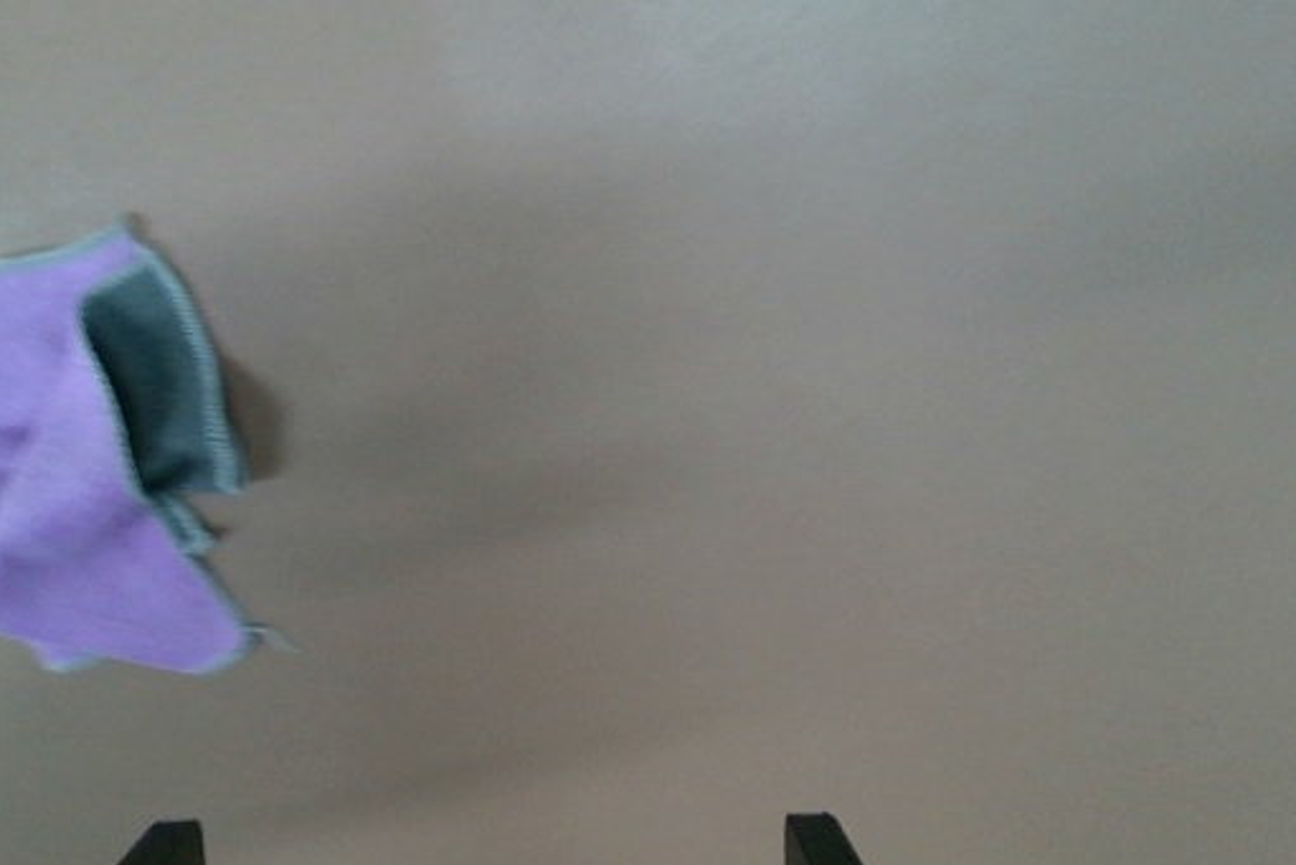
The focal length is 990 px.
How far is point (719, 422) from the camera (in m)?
0.415
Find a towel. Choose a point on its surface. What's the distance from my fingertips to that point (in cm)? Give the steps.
Where the fingertips would meet: at (499, 828), depth: about 16.4 cm
Towel: at (87, 402), depth: about 39.7 cm
Forward = object depth - fingertip depth = 39.7 - 16.4 = 23.3 cm
Right of the fingertips: about -18.3 cm
Down from the fingertips: about -8.8 cm
Distance = sqrt(forward^2 + right^2 + down^2) = sqrt(23.3^2 + (-18.3)^2 + (-8.8)^2) = 30.9 cm
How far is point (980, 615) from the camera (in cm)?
44.0
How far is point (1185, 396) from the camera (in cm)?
40.0
